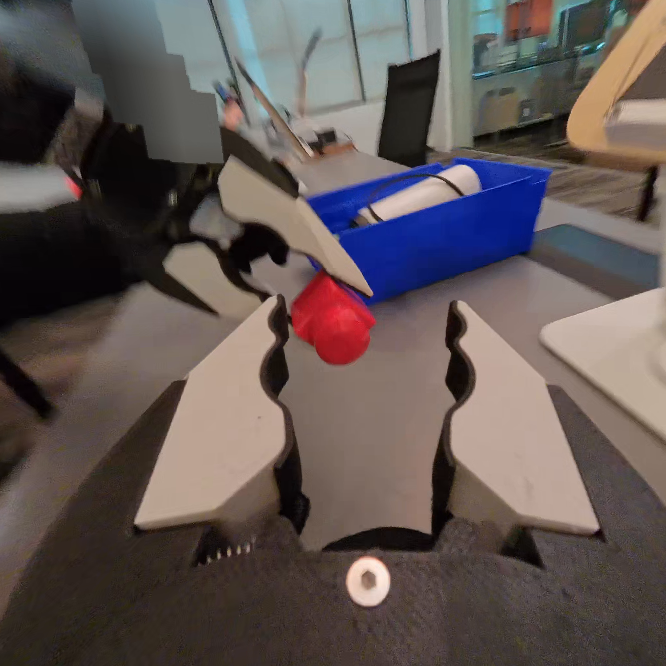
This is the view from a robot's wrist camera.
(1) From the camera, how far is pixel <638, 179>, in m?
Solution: About 2.426 metres
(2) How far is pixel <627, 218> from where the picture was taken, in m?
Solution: About 1.971 metres
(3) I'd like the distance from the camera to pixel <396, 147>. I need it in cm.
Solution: About 159.8 centimetres
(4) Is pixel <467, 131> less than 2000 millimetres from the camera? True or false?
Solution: False
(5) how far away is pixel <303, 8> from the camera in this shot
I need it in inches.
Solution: About 163.8 inches
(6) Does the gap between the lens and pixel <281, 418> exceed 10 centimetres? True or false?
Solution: False
